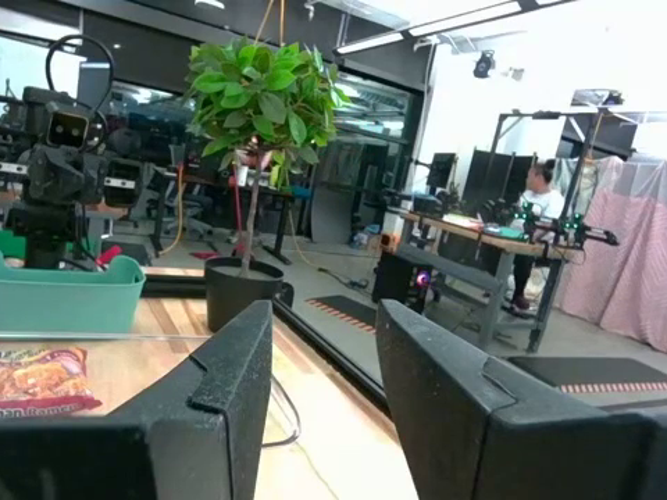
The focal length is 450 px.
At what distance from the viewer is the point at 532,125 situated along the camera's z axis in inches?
151.47

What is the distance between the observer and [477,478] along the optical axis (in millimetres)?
67

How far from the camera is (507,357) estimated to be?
3.190 metres

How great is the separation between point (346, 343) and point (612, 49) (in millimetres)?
3862

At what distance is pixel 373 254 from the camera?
546.3cm

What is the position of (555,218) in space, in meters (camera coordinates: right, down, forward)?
(1.542, -0.220, 3.328)

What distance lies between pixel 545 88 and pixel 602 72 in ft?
1.608

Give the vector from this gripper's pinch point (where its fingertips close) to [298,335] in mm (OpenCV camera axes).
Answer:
(-57, 113, 591)

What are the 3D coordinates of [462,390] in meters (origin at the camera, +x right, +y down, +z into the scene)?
(0.019, 0.021, 0.070)

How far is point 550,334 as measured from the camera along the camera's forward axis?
399.3 cm

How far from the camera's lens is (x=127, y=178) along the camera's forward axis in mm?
561

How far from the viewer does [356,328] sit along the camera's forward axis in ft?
10.334

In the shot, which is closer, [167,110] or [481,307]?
[481,307]

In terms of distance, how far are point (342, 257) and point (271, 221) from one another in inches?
34.25

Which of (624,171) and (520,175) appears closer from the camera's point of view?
(520,175)

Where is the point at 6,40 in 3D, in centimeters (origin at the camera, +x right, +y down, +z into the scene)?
(-247.3, -158.2, 319.4)

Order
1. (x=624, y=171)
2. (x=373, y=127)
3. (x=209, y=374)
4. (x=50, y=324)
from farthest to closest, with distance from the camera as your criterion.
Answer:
(x=373, y=127) > (x=624, y=171) > (x=50, y=324) > (x=209, y=374)

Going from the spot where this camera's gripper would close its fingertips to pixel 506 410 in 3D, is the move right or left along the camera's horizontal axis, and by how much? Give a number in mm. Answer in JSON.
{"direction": "right", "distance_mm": 22}

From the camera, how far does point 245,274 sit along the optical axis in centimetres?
65.2

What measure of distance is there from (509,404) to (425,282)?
11.868 ft

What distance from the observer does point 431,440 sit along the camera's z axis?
0.082 m

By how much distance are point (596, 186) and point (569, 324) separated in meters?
1.363

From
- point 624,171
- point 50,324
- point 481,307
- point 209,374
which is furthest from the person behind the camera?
point 624,171

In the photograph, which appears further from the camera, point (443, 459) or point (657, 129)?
point (657, 129)

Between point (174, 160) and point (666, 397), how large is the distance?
13.417 feet

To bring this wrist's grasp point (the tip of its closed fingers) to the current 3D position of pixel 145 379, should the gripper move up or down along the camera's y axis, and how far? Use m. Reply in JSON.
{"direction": "down", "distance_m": 0.124}

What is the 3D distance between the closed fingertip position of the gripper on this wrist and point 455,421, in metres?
0.042
